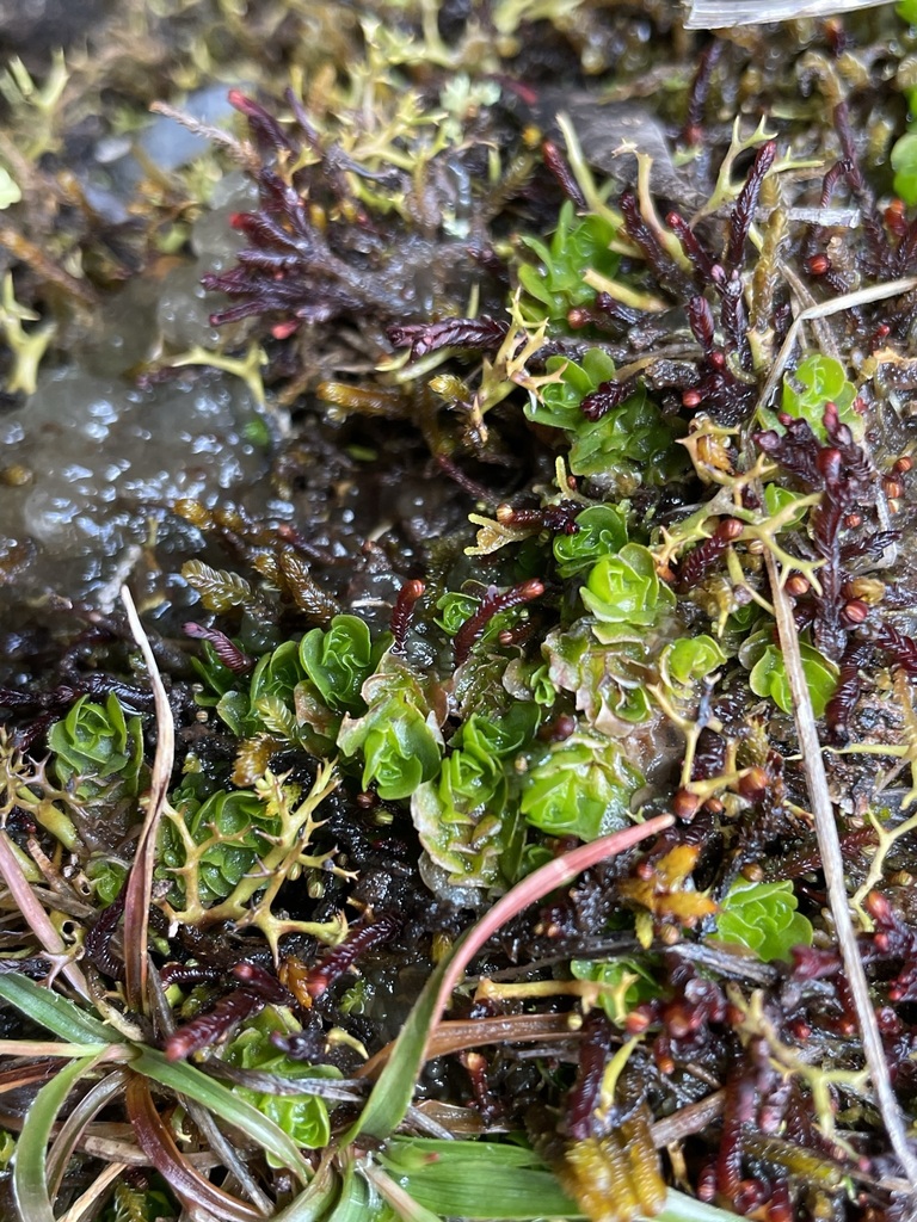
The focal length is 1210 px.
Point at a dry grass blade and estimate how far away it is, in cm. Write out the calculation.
Pixel: (151, 824)
Edge pixels: (124, 586), (136, 1007)
Size in pixels = √((136 − 124)² + (1007 − 586)²) = 421 px
Actual size ≈ 2.2 cm
Depth = focal length × actual size / size in pixels = 1210 × 2.2 / 421 = 6.3 cm
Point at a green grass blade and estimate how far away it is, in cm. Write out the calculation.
Pixel: (402, 1065)
Edge pixels: (370, 1135), (461, 937)
Size in pixels = √((461 − 370)² + (1135 − 937)²) = 218 px
Actual size ≈ 1.1 cm
Depth = focal length × actual size / size in pixels = 1210 × 1.1 / 218 = 6.1 cm
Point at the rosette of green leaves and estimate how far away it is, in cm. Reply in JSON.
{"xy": [477, 801], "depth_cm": 6.1}
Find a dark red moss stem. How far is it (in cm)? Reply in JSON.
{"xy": [490, 613], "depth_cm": 6.4}
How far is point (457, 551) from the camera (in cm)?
7.1
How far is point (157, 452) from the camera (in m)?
0.075
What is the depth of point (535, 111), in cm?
7.9
